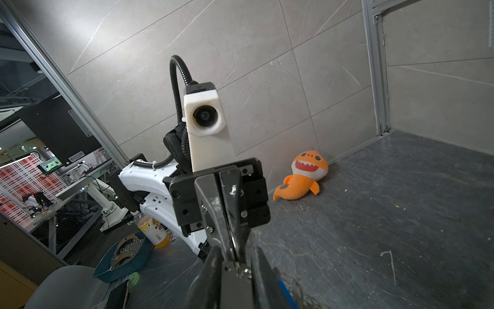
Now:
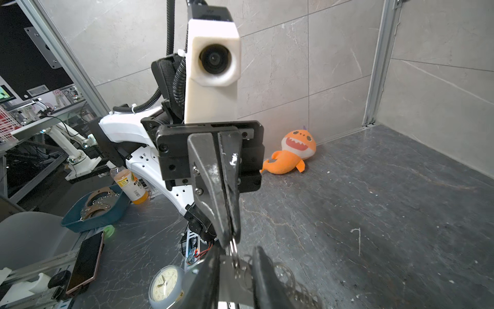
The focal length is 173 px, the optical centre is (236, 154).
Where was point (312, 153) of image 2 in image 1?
[325, 172]
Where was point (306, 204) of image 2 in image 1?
[325, 228]
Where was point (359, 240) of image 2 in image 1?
[392, 264]
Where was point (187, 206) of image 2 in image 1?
[200, 245]
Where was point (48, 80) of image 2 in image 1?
[84, 147]
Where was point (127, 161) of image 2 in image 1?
[141, 205]
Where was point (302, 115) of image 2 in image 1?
[309, 136]
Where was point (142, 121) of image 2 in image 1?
moved
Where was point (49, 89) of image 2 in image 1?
[85, 154]
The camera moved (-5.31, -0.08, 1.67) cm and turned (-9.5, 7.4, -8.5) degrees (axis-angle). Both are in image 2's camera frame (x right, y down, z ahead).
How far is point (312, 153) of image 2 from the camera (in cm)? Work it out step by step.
Match in image 1: (325, 172)
Lens distortion: small
Without the rotation = (325, 172) rotated by (9.5, -7.4, 8.5) degrees = (296, 154)
Parallax in x = 296 − 312 = -16 px
Pixels from centre = 296 − 236 = 60 px
Depth = (focal length × move right − pixels from centre × move ahead) / parallax = (173 × (-5.31) − 60 × 1.67) / (-16) = (-918.63 − 100.2) / (-16) = -1018.83 / (-16) = 63.7 cm
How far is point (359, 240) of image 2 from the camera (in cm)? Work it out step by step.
Match in image 1: (392, 264)
Lens distortion: small, but non-square pixels can throw off triangulation
Depth ≈ 42.0 cm
